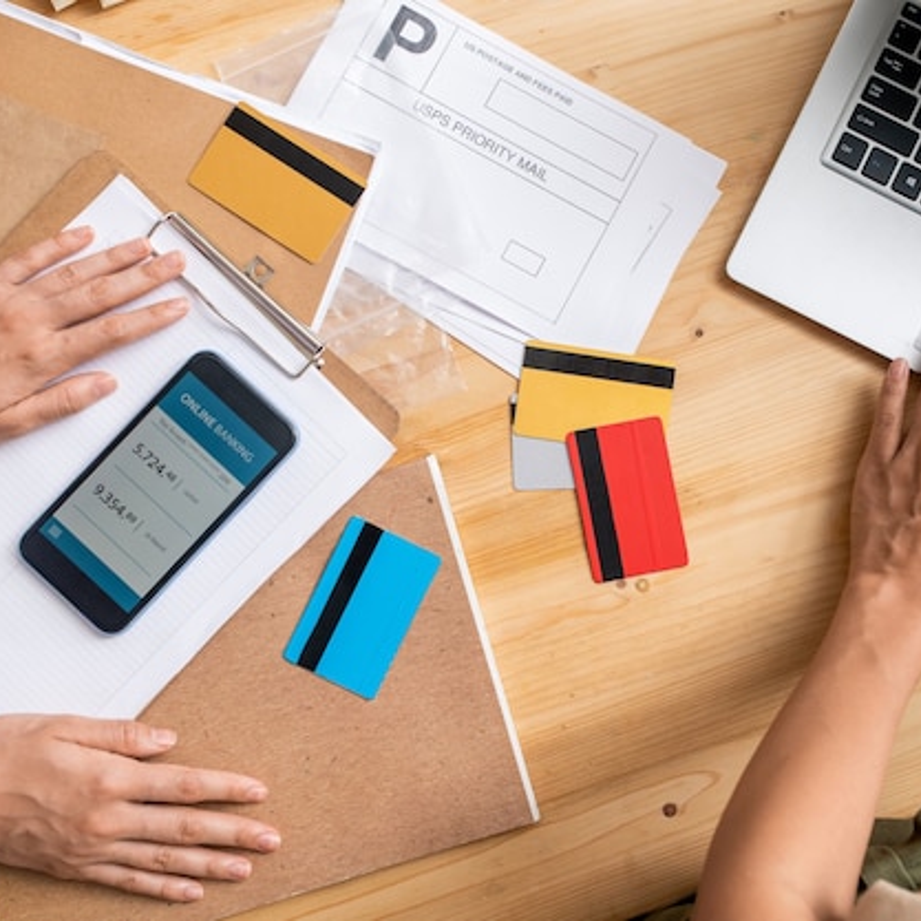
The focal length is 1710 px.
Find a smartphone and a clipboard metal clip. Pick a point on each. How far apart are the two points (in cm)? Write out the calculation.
Smartphone: pixel (157, 493), depth ≈ 90.8 cm
Clipboard metal clip: pixel (252, 294), depth ≈ 92.5 cm
Offset in the image plane ≈ 11.7 cm
Depth offset = 92.5 - 90.8 = 1.7 cm
Straight-line distance = √(offset in the image plane² + depth offset²) = √(11.7² + 1.7²) = 11.8 cm
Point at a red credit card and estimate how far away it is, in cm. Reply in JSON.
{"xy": [628, 500], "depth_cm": 93.8}
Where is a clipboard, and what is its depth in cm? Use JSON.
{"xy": [272, 310], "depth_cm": 92.3}
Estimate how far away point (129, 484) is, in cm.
90.8
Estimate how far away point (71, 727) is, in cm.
89.7
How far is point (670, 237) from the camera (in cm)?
95.6
